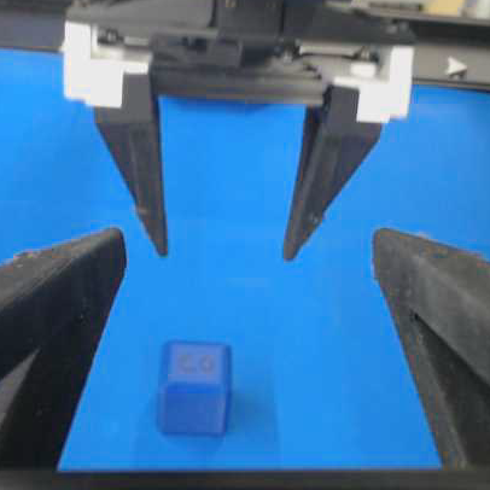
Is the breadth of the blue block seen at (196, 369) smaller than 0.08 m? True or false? True
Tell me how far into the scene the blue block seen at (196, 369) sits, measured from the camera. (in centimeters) The blue block seen at (196, 369) sits about 42.4 cm away.
